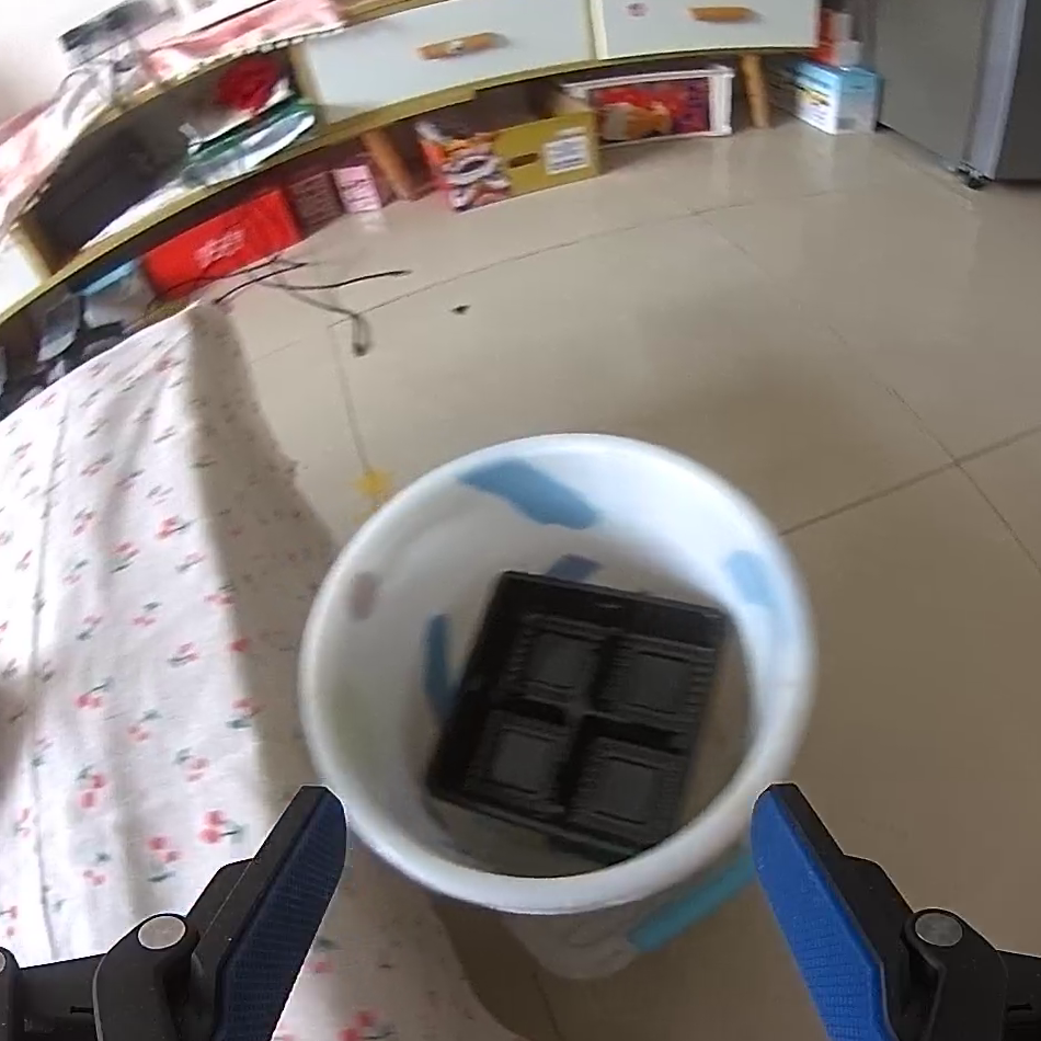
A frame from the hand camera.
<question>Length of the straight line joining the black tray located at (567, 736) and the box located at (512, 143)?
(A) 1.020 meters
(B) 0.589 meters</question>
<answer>(A)</answer>
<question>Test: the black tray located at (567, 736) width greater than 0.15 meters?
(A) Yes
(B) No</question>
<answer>(B)</answer>
